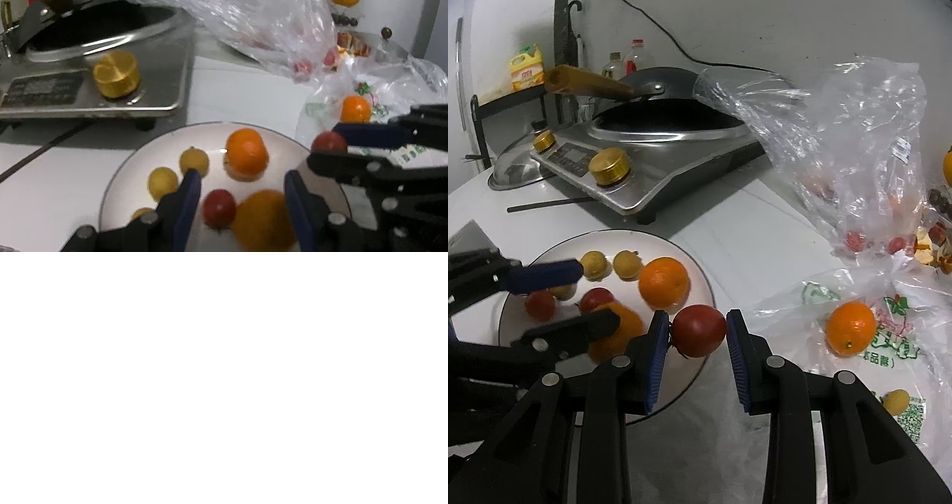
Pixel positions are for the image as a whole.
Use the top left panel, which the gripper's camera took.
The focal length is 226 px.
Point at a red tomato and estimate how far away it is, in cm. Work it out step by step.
Pixel: (219, 208)
Edge pixels: (201, 210), (236, 210)
Size in pixels = 236 - 201 = 35 px
Physical size ≈ 2.3 cm
Depth = focal length * physical size / size in pixels = 226 * 2.3 / 35 = 14.9 cm
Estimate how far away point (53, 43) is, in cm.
20.8
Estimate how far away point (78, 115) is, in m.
0.159
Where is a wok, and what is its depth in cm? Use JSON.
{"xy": [92, 29], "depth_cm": 23.1}
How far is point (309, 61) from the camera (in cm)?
35.9
